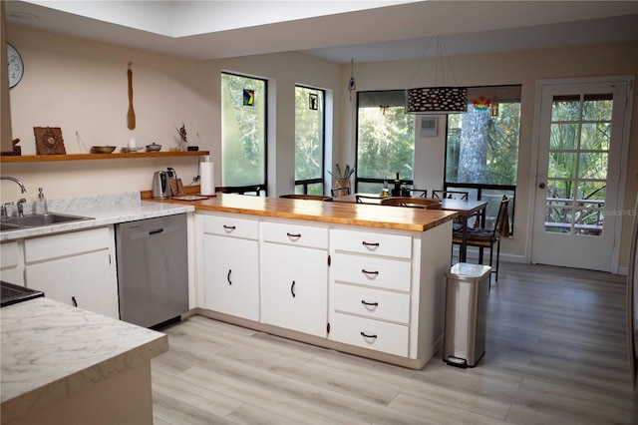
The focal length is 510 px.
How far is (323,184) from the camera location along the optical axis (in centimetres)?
702

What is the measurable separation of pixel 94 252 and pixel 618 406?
3076 mm

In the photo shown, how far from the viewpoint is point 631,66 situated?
542 cm

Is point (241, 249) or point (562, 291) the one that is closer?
point (241, 249)

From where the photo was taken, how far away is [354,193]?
7242 millimetres

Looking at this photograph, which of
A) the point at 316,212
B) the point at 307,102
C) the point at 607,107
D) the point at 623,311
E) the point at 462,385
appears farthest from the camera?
the point at 307,102

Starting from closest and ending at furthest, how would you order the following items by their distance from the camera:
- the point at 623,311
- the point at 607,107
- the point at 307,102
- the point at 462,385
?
the point at 462,385, the point at 623,311, the point at 607,107, the point at 307,102

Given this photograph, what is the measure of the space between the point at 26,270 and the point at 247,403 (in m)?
1.43

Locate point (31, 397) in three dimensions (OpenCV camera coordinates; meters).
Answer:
(-0.53, 0.34, 0.95)

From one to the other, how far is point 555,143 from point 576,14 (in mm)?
3176

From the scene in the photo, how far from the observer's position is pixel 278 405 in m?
2.63

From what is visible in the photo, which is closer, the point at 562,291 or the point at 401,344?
the point at 401,344

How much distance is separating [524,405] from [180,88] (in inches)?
141

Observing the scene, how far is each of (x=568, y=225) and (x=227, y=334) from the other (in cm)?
423

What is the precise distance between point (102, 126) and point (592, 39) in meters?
4.84

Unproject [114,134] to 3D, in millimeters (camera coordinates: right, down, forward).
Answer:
(-1559, -596, 3898)

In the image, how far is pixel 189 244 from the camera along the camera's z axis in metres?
3.82

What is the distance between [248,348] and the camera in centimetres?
335

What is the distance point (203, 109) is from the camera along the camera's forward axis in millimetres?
4762

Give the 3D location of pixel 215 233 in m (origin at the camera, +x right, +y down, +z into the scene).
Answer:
(-0.76, 0.16, 3.76)

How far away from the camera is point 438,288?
3242mm

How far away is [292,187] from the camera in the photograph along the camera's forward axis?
621 cm

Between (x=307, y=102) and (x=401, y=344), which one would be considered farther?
(x=307, y=102)
